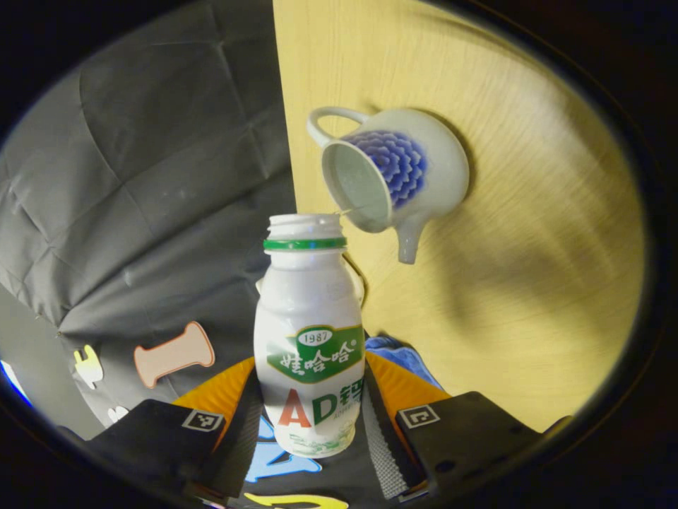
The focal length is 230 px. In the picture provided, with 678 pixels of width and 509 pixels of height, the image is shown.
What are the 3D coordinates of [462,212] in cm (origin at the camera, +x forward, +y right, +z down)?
(17.3, 10.8, -4.1)

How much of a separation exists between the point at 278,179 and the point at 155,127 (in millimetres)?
461

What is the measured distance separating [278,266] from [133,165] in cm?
66.9

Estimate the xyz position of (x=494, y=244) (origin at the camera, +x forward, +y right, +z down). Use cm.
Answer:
(15.7, 13.1, -1.0)

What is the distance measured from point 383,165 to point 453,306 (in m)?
0.22

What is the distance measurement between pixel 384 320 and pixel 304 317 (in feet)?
1.38

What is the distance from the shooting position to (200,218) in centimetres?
60.0

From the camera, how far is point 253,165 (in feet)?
2.05

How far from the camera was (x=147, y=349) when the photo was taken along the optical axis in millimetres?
460

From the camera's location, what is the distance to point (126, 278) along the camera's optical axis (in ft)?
1.66

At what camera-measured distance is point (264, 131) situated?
22.93 inches

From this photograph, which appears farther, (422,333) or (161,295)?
(161,295)

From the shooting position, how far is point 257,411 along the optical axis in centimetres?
8.4

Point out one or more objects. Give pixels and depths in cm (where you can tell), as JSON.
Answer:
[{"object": "teapot", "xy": [393, 177], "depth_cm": 12.0}, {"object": "wooden table", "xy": [524, 283]}, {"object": "water bottle", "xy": [309, 339]}]

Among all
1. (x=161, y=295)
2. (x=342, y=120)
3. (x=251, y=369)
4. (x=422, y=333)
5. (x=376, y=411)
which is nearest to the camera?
(x=376, y=411)

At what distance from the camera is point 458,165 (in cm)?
12.7

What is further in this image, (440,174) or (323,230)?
(440,174)

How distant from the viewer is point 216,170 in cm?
56.1
